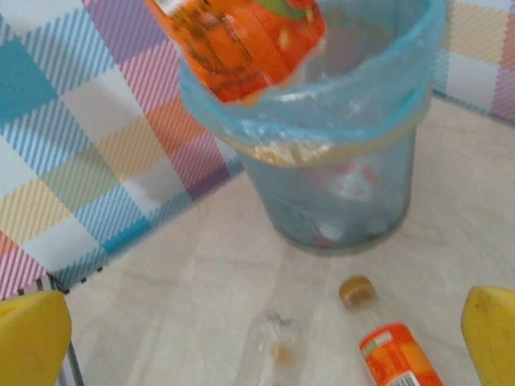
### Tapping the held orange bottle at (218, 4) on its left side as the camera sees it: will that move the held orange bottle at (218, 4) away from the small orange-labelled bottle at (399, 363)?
no

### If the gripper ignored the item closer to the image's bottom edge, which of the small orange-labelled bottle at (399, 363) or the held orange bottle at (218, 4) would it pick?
the held orange bottle

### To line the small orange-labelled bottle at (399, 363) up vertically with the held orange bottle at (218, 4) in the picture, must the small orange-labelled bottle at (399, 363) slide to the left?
yes

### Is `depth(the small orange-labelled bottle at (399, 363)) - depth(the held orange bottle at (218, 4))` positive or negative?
positive

